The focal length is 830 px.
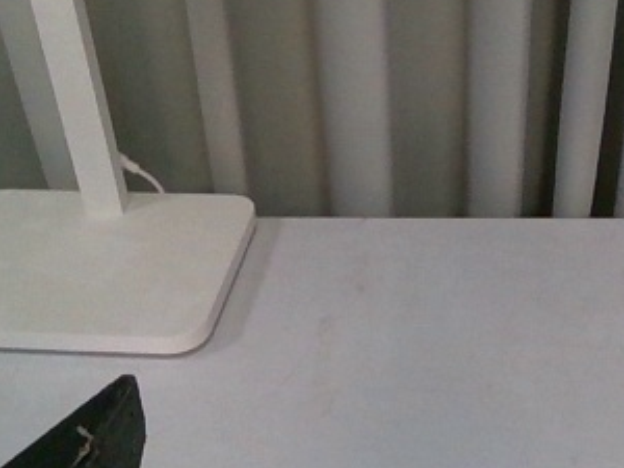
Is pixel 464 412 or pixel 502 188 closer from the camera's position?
pixel 464 412

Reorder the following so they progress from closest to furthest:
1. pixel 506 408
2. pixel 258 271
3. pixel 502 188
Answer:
1. pixel 506 408
2. pixel 258 271
3. pixel 502 188

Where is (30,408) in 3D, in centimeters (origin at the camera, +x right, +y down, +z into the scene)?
(-14.3, 8.9, 44.3)

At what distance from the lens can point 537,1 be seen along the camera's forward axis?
523 millimetres

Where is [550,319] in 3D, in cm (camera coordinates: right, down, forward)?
(13.9, 4.9, 47.1)

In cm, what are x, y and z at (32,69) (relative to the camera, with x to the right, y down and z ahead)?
(-19.3, -11.5, 59.7)

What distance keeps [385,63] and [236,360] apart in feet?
0.730

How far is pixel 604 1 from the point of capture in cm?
49.4

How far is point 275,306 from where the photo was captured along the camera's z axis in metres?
0.502

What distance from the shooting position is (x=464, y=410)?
16.26 inches

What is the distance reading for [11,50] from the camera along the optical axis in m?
0.595

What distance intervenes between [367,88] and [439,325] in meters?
0.177

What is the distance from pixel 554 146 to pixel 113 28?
1.055 feet

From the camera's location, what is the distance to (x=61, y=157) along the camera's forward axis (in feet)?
2.075

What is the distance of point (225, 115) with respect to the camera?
58.7 cm

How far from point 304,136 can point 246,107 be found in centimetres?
4.6

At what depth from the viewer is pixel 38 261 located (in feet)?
1.760

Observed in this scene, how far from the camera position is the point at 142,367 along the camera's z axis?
0.464m

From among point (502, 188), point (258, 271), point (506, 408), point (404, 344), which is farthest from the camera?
point (502, 188)

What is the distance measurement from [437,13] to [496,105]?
0.073 m

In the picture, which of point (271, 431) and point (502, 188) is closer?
point (271, 431)

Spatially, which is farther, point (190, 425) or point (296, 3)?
point (296, 3)

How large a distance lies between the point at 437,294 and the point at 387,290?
0.101 ft
